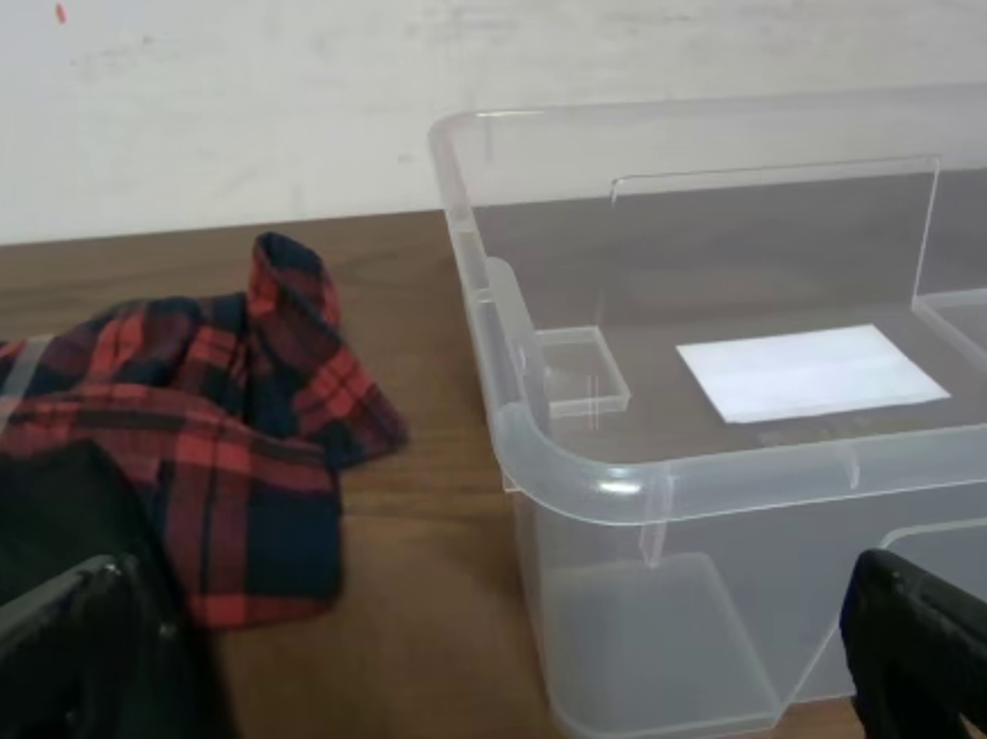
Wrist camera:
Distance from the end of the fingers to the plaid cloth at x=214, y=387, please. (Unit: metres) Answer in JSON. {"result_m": 0.27}
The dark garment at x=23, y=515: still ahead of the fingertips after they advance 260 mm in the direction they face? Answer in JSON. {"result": false}
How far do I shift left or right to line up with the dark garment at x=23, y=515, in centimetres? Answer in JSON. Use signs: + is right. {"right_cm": -15}
